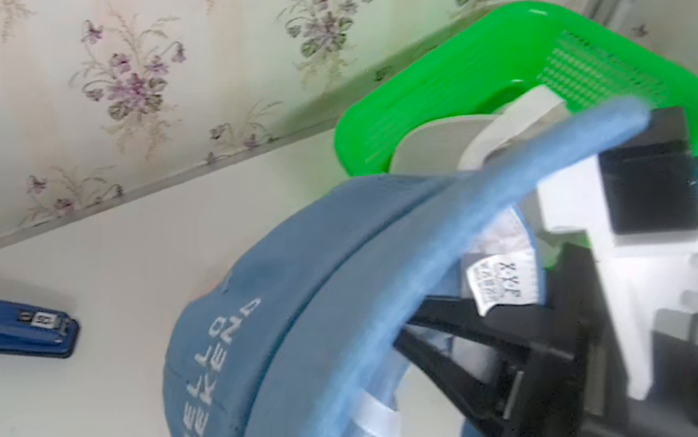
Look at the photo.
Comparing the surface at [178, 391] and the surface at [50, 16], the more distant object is the surface at [50, 16].
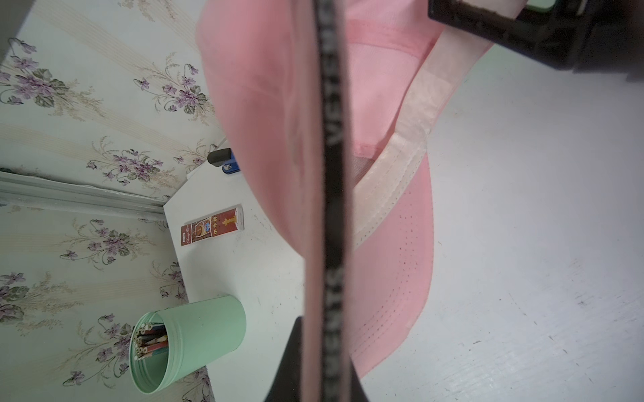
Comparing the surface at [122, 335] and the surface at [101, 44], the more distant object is the surface at [122, 335].
